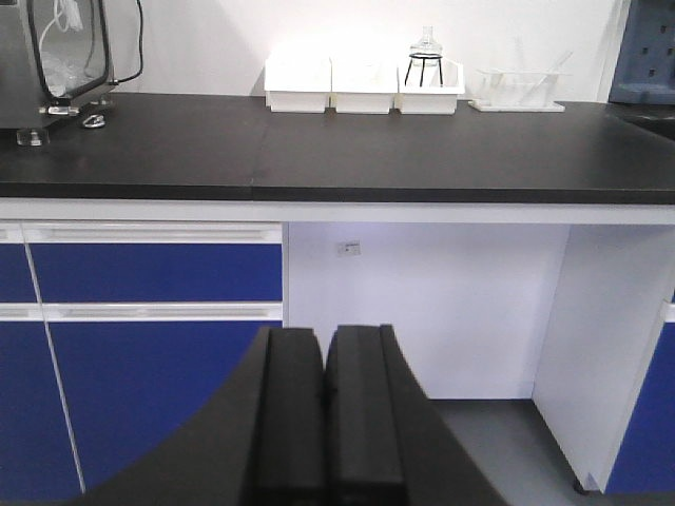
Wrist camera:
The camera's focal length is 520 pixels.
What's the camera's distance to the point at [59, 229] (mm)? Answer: 798
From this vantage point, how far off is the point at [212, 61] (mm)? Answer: 1376
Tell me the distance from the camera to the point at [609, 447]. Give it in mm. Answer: 1061
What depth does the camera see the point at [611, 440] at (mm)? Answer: 1056
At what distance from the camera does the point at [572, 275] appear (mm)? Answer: 1208
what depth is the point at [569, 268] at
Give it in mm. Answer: 1220
